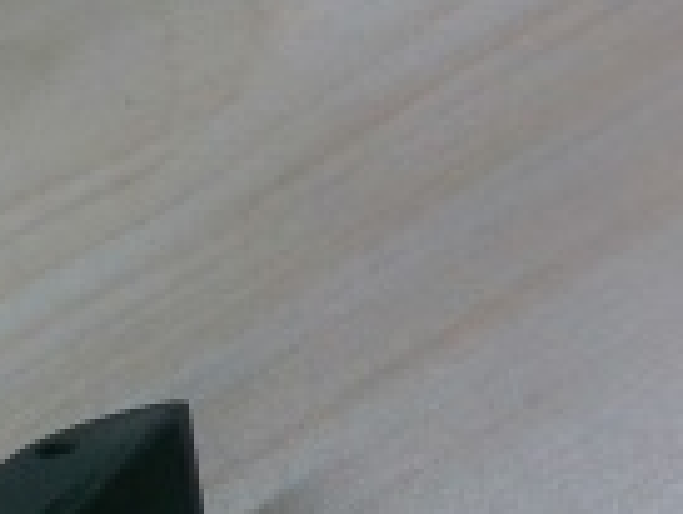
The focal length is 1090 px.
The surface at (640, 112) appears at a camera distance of 4.9 in.
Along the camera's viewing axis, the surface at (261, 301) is 4.8 in out.
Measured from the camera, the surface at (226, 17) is 5.7 in away.
